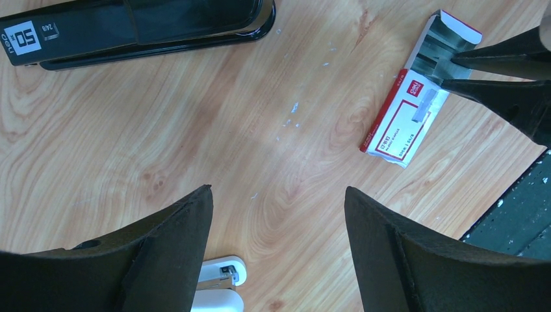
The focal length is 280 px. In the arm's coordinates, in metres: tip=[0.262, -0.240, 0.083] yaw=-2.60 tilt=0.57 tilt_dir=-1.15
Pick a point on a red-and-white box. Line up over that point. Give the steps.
Red-and-white box: at (416, 99)
Going straight down, the gripper lands at: (271, 150)
Offset right in the image ≈ 0.106 m
Offset up in the image ≈ 0.042 m
Image right, in the arm's axes = (cos(yaw), sin(yaw)) = (cos(-2.60), sin(-2.60)) = (-0.857, -0.516)
Image up, in the arm's axes = (-sin(yaw), cos(yaw)) = (0.516, -0.857)
Move = offset right * image right + offset up * image up = 0.106 * (-0.857, -0.516) + 0.042 * (0.516, -0.857) = (-0.069, -0.091) m
New position = tip + move = (0.262, -0.240) + (-0.069, -0.091) = (0.193, -0.331) m
Distance to move = sqrt((-0.069)^2 + (-0.091)^2) = 0.114 m
Lined up before the move (within 0.02 m)? 0.114 >= 0.02, so no
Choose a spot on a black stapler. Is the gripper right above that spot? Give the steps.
Black stapler: at (79, 32)
Going straight down, the gripper lands at: (271, 150)
Offset right in the image ≈ -0.097 m
Offset up in the image ≈ 0.078 m
Image right, in the arm's axes = (cos(yaw), sin(yaw)) = (cos(-2.60), sin(-2.60)) = (-0.857, -0.516)
Image up, in the arm's axes = (-sin(yaw), cos(yaw)) = (0.516, -0.857)
Move = offset right * image right + offset up * image up = -0.097 * (-0.857, -0.516) + 0.078 * (0.516, -0.857) = (0.123, -0.017) m
New position = tip + move = (0.262, -0.240) + (0.123, -0.017) = (0.385, -0.257) m
Distance to move = sqrt(0.123^2 + (-0.017)^2) = 0.124 m
Lined up (within 0.02 m)? 0.124 >= 0.02, so no
